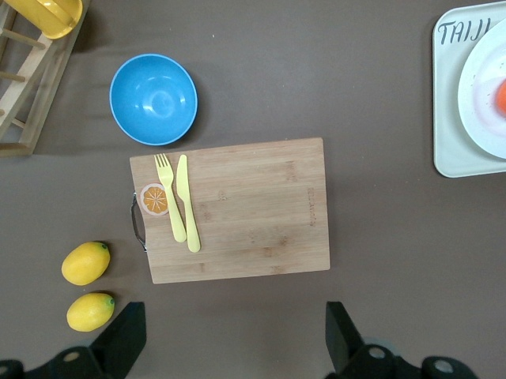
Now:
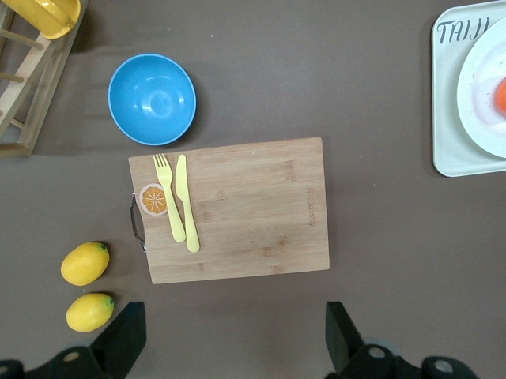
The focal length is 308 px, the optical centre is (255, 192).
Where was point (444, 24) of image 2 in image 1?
[445, 25]
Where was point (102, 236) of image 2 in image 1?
[103, 236]
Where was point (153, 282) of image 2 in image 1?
[154, 282]
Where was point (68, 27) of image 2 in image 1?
[70, 27]
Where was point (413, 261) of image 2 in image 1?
[413, 262]
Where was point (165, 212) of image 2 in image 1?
[166, 211]
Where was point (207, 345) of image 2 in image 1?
[207, 345]
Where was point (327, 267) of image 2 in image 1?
[328, 267]
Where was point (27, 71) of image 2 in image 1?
[28, 71]
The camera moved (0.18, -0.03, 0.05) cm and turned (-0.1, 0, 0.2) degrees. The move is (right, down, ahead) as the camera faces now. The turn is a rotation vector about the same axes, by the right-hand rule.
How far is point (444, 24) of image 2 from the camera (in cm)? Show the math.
Match in image 1: (445, 25)
Lens distortion: small
With the camera's turn undone = (445, 25) rotated by (0.1, 0, -0.2) degrees = (445, 24)
Disparity in x = 445 − 444 = 1 px, too small to triangulate
Depth by eye ≈ 47.8 cm
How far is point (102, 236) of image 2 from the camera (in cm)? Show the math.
Match in image 1: (103, 236)
Lens distortion: small
With the camera's turn undone = (103, 236) rotated by (0.1, 0, -0.2) degrees = (103, 236)
Disparity in x = 103 − 102 = 1 px, too small to triangulate
Depth by eye ≈ 56.7 cm
